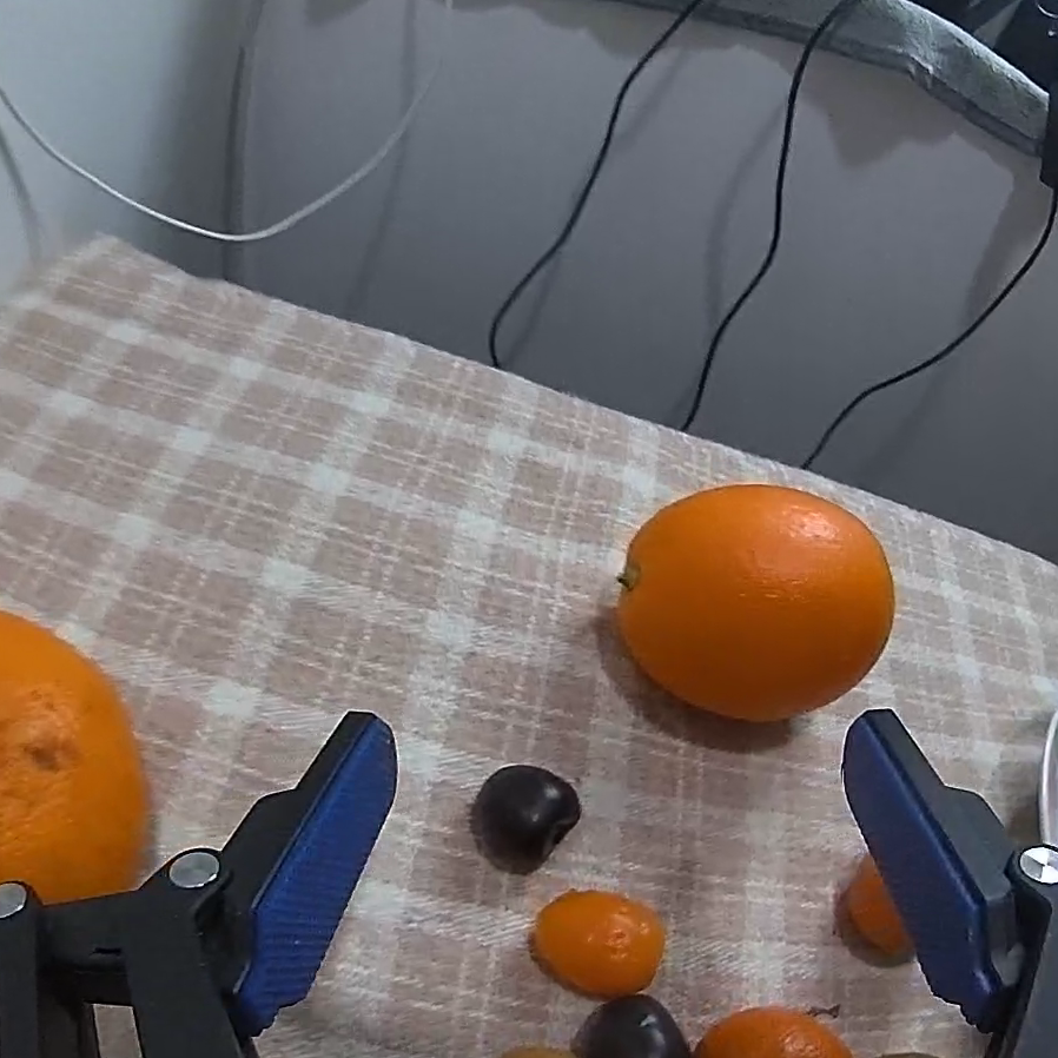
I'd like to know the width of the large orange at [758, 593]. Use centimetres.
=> I'd put it at 7.2 cm.
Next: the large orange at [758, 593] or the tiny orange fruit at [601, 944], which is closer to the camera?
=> Looks like the tiny orange fruit.
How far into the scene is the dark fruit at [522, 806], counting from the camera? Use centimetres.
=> Estimated at 15.2 cm.
